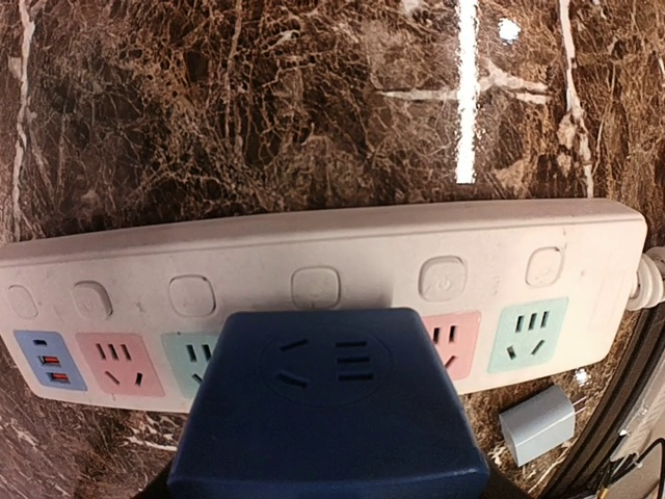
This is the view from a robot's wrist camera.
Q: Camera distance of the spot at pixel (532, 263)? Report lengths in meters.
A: 0.112 meters
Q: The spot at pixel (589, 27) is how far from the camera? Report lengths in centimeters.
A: 10.4 centimeters
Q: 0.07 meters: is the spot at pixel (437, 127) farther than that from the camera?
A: yes
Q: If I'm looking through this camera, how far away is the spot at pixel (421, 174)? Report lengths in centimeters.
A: 13.0 centimeters
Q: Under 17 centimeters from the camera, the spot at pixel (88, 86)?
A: yes
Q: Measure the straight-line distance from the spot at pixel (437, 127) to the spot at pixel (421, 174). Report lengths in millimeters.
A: 19 millimeters
